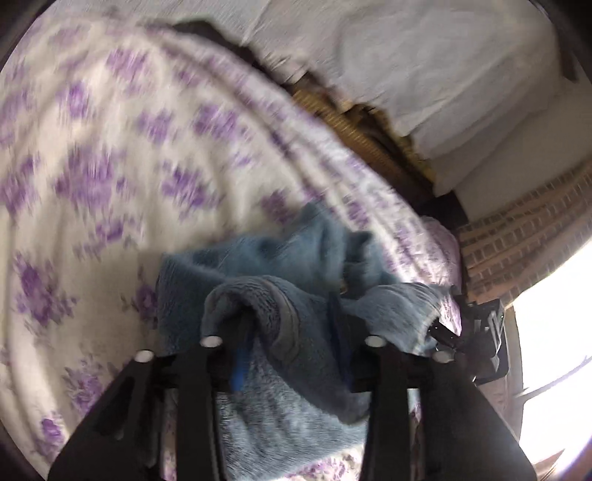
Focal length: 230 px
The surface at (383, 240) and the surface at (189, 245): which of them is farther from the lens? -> the surface at (383, 240)
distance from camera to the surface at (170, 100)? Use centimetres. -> 18.8 cm
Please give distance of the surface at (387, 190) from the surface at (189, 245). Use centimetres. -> 38.9 cm
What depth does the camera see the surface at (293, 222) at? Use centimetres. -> 22.5 cm
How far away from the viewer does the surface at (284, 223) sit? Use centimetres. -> 23.6 cm
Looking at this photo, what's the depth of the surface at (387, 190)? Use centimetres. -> 42.1 cm
